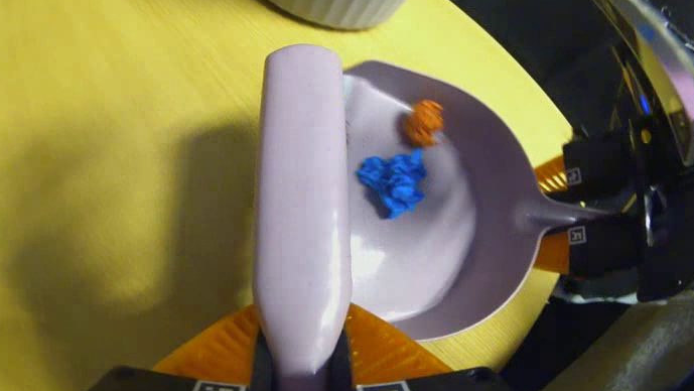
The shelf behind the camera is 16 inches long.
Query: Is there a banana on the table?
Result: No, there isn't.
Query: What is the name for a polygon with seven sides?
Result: A polygon with seven sides is called a heptagon.
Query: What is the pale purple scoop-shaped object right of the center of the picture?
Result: A dustpan
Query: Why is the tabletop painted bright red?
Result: The tabletop isn't red; it is yellow.
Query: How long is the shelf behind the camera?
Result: 16 inches
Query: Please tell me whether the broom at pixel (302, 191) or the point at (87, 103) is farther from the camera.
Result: point at (87, 103)
